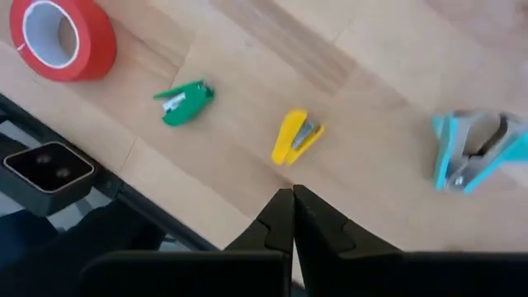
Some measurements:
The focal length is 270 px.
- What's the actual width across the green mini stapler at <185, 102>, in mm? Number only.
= 25
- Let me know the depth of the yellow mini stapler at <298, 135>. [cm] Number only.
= 17.8
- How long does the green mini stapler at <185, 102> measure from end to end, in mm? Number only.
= 39
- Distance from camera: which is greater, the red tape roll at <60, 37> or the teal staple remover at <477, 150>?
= red tape roll
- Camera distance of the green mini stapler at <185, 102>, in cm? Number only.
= 18.7
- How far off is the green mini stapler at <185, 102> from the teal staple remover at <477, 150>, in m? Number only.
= 0.197
